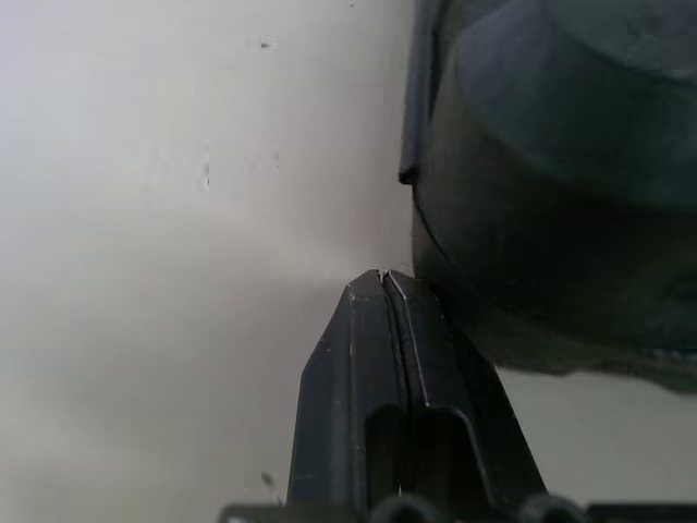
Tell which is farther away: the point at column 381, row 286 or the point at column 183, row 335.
point at column 183, row 335
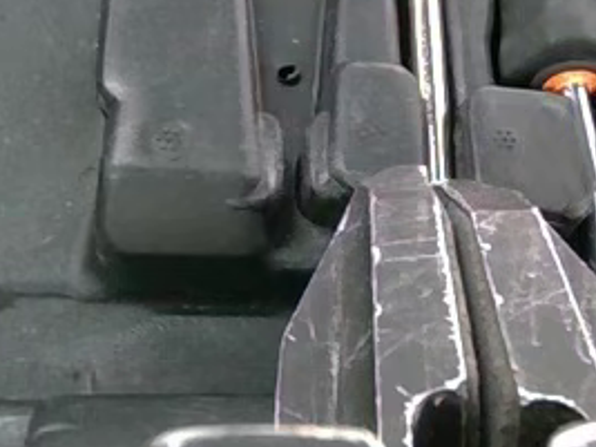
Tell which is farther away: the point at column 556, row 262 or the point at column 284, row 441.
point at column 556, row 262
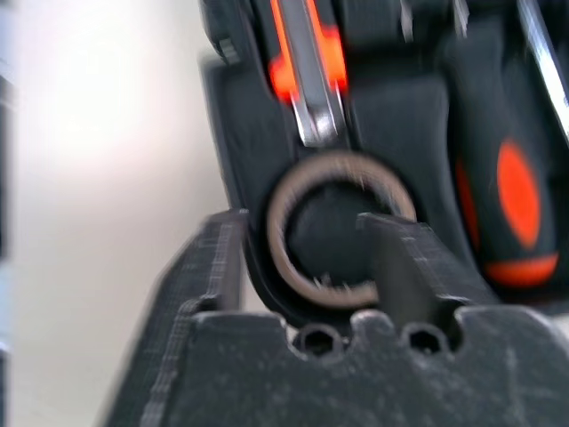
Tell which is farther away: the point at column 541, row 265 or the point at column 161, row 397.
point at column 541, row 265
